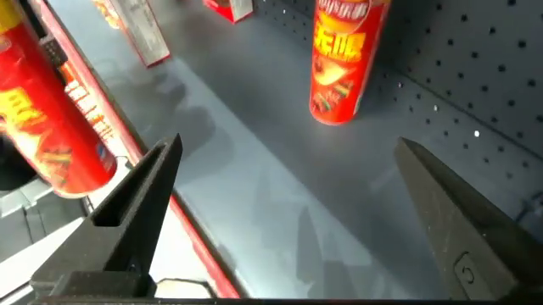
Pixel (240, 196) lies at roughly 0.329 metres from the camera.
Pixel (406, 232) lies at a distance from pixel (102, 77) of about 0.493 metres.
The depth at pixel (114, 260) is 0.069 metres.
Pixel (420, 77) is farther from the camera than pixel (63, 105) by 0.074 metres.
